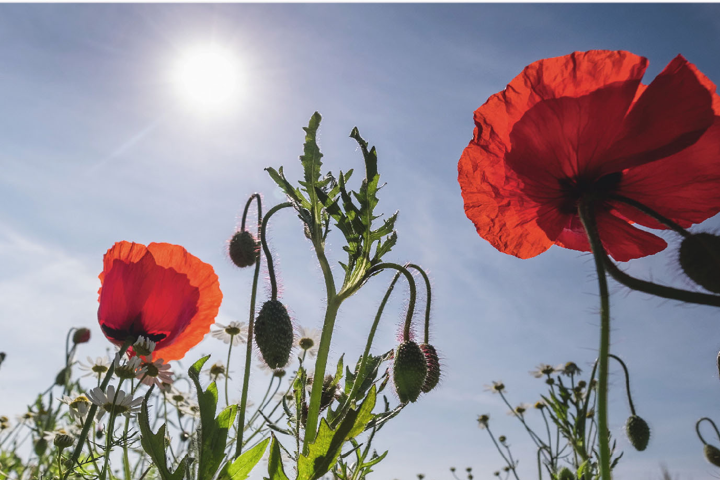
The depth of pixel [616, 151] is 16.8 cm.
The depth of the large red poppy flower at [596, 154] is 17.1 cm.
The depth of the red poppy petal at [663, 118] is 16.2 cm.
